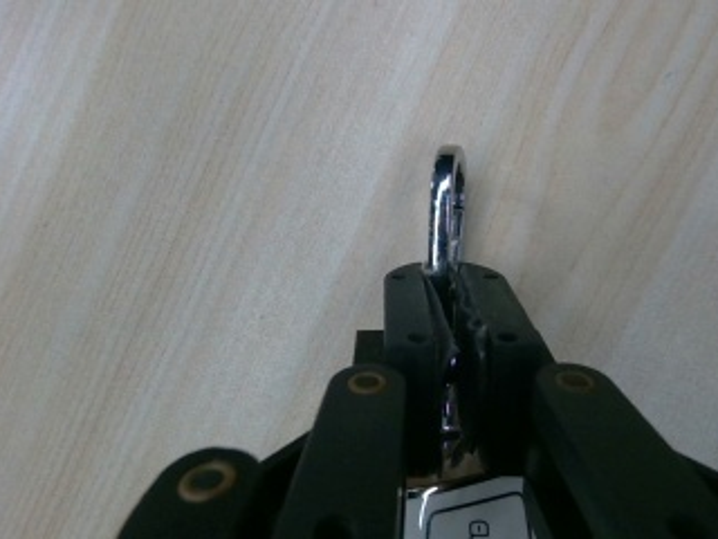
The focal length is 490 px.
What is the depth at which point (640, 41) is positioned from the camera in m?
0.106

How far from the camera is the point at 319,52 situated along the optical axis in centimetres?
12.0

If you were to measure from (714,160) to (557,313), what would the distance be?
1.95 inches

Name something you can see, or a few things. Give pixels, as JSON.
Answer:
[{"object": "shiny metal ring", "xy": [443, 207]}]

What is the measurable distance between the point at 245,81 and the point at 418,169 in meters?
0.048

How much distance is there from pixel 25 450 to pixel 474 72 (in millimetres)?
146

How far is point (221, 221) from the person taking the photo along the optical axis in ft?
0.404

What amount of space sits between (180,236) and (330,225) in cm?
3.8

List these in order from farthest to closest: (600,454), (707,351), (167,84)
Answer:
1. (167,84)
2. (707,351)
3. (600,454)

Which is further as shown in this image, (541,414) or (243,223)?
(243,223)

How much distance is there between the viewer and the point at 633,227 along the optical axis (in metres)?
0.106

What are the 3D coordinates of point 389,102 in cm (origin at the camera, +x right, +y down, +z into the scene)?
(0.7, -4.0, 11.6)

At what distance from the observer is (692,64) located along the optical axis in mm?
104

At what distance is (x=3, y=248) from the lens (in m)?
0.134

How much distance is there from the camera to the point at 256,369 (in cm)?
12.1

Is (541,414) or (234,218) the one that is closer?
(541,414)

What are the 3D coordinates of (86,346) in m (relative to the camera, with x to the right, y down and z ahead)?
(-0.068, 0.020, 0.129)

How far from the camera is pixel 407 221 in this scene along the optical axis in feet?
0.376
